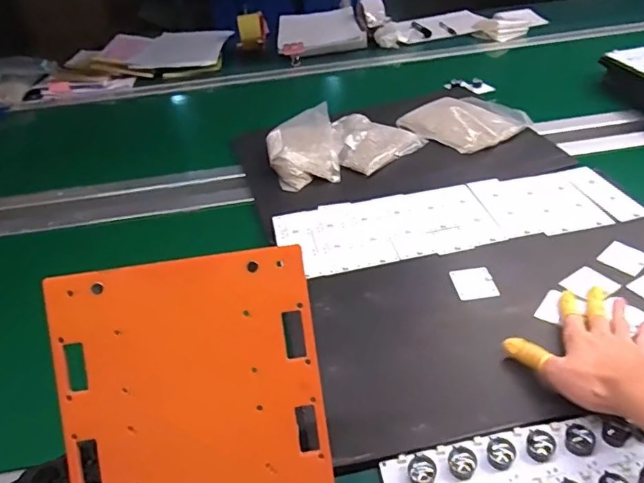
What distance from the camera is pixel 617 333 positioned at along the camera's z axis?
1.592ft

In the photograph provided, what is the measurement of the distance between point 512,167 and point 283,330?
560mm

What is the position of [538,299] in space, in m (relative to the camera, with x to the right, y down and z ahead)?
(0.236, 0.063, 0.550)

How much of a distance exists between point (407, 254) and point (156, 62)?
91.1 cm

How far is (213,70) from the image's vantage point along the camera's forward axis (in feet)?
4.153

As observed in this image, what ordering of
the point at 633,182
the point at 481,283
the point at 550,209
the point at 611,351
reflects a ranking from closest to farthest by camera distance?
the point at 611,351 → the point at 481,283 → the point at 550,209 → the point at 633,182

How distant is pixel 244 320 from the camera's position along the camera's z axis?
32.5 cm

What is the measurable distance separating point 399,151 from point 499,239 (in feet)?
0.855

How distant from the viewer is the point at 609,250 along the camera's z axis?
600 mm

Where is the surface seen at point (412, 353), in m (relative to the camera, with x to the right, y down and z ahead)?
(0.092, 0.113, 0.514)

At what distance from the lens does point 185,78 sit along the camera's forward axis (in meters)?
1.256

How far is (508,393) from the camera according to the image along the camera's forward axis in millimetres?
466

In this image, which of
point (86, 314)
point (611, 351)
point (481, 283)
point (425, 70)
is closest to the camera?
point (86, 314)

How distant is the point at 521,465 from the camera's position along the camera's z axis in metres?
0.419

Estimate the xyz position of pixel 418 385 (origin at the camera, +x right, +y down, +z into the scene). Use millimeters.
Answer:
(92, 137, 485)

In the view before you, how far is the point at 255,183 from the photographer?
0.820 m

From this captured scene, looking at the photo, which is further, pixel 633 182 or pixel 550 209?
pixel 633 182

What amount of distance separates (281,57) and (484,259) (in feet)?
2.866

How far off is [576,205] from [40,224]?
2.530ft

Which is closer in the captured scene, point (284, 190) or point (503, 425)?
point (503, 425)

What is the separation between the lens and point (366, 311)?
56.2 centimetres

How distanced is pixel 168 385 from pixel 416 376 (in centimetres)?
25.6

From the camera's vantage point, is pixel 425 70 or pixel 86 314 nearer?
pixel 86 314
